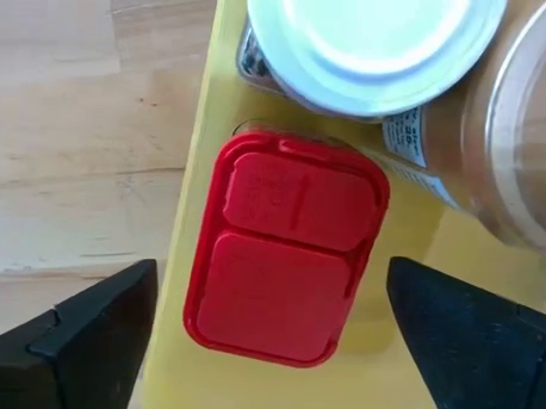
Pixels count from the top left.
Starting at the red block located at <286, 265> in the picture, which horizontal direction leads away from the white-lidded jar located at <373, 48>, right or left? -> left
If a box is put right beside the red block located at <286, 265> on its left-hand side in the picture, is it horizontally closer to the white-lidded jar located at <373, 48> than the red block located at <286, 265> is? -> no
If the arm drove the camera straight at either of the white-lidded jar located at <373, 48> or the red block located at <286, 265> at the same speed, which would leave more time to stop before impact? -> the red block
Suppose you skip the red block located at <286, 265> except when it is nearer the camera than the white-lidded jar located at <373, 48>. Do you skip the red block located at <286, 265>? -> yes
